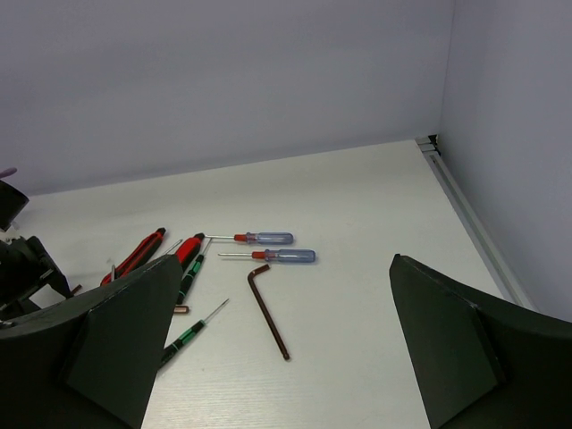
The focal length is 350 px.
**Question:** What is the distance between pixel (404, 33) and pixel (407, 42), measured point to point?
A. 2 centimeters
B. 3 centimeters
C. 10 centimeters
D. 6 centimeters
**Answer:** A. 2 centimeters

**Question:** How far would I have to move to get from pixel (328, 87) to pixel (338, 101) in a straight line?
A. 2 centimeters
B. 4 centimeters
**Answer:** B. 4 centimeters

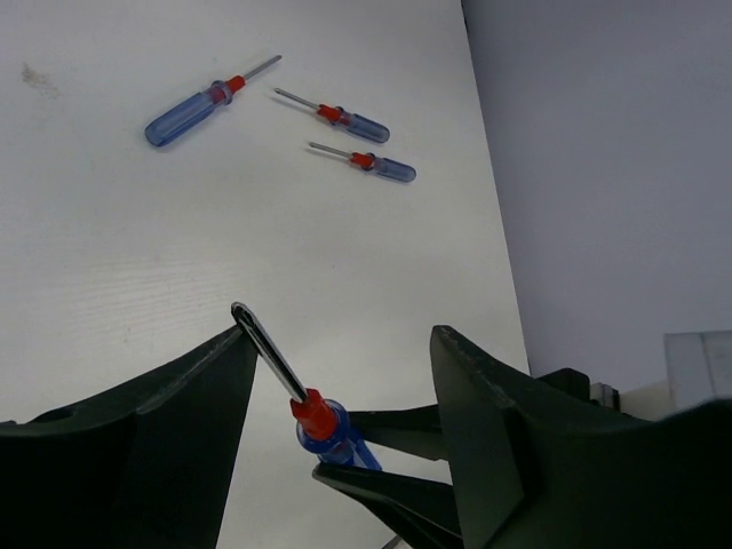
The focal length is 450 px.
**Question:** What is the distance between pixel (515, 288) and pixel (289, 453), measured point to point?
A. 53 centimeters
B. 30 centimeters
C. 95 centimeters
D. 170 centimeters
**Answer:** A. 53 centimeters

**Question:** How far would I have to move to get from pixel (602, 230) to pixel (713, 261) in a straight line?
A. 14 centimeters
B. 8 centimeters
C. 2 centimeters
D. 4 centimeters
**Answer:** A. 14 centimeters

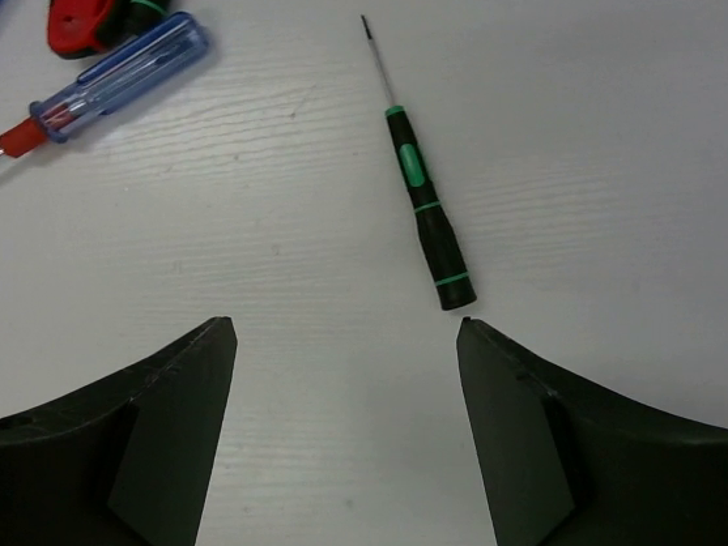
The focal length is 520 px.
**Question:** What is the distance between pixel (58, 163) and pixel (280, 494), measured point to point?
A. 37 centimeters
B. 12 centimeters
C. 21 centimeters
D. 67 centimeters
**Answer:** C. 21 centimeters

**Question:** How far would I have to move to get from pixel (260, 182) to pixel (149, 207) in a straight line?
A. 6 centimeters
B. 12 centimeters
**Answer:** A. 6 centimeters

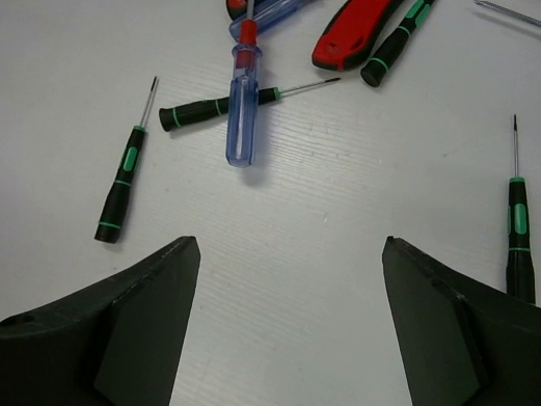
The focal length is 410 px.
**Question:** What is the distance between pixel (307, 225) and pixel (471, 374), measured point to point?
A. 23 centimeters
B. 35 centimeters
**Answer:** A. 23 centimeters

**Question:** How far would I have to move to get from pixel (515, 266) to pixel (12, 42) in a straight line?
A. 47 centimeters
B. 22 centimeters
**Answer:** A. 47 centimeters

